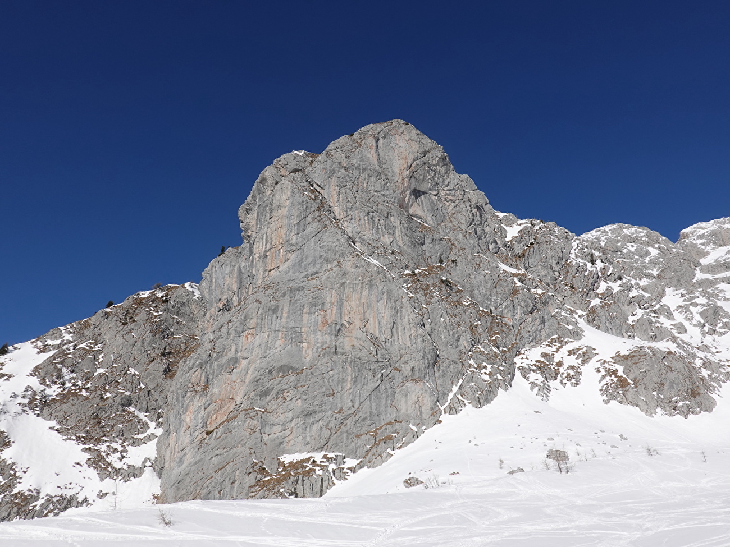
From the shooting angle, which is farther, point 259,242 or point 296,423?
point 259,242

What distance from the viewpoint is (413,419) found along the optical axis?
5834 cm

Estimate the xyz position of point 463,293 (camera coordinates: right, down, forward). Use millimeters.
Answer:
(16382, 3360, 77500)

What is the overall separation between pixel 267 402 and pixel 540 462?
33.7 metres

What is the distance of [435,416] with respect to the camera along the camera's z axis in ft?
193

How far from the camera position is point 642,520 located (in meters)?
18.3

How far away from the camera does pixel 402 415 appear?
58.8 metres

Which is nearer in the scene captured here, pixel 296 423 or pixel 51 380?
pixel 296 423

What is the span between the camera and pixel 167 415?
2756 inches

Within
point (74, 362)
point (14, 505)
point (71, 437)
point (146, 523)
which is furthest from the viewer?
point (74, 362)

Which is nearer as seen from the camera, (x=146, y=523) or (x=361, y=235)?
(x=146, y=523)

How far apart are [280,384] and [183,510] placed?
145ft

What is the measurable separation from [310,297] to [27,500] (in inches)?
1663

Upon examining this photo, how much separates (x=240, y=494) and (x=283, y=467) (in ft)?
18.1

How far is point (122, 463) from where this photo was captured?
65562mm

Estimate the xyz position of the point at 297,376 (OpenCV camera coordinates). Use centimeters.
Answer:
(-882, 1358, 6128)

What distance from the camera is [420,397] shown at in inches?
2361

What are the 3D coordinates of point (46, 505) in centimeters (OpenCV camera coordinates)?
(-3875, 2827, 5669)

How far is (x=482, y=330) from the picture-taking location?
7275 cm

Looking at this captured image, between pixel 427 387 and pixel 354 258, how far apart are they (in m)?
21.2

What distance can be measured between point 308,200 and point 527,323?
41.5 meters

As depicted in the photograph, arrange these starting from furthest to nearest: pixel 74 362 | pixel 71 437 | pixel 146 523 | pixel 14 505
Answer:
pixel 74 362, pixel 71 437, pixel 14 505, pixel 146 523

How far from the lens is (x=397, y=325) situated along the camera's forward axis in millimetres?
65312
